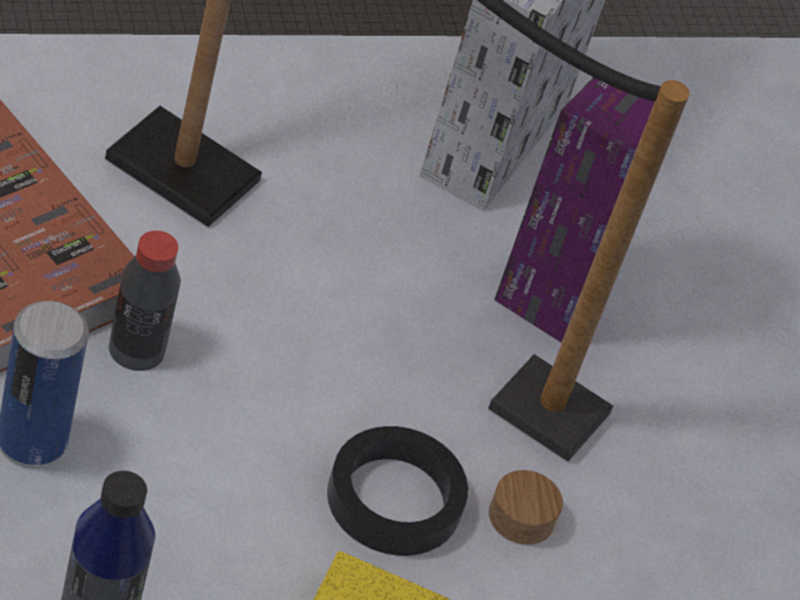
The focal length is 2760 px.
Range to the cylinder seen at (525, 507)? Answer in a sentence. The camera is 6.8 feet from the cylinder seen at (525, 507).
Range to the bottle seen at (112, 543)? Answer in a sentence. The camera is 6.1 feet from the bottle seen at (112, 543).
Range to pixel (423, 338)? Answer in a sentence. The camera is 7.2 feet from pixel (423, 338).
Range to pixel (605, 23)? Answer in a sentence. The camera is 12.2 feet from pixel (605, 23).
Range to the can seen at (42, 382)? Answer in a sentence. The camera is 6.4 feet from the can seen at (42, 382).
